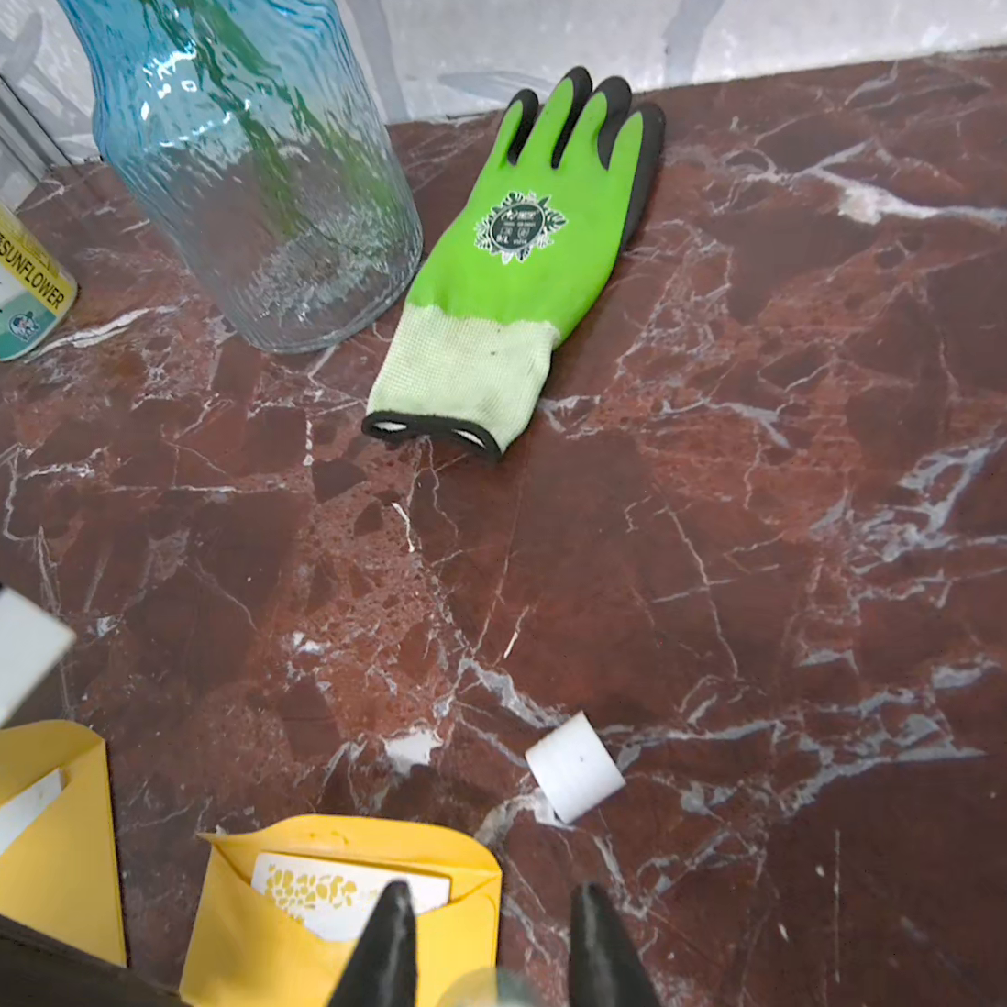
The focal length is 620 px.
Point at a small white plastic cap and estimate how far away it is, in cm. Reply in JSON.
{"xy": [573, 769], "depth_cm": 18.3}
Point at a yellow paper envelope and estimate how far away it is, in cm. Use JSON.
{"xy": [261, 972], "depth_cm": 20.3}
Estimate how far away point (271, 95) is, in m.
0.263
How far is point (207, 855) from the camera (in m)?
0.229
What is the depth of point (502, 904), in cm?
19.3
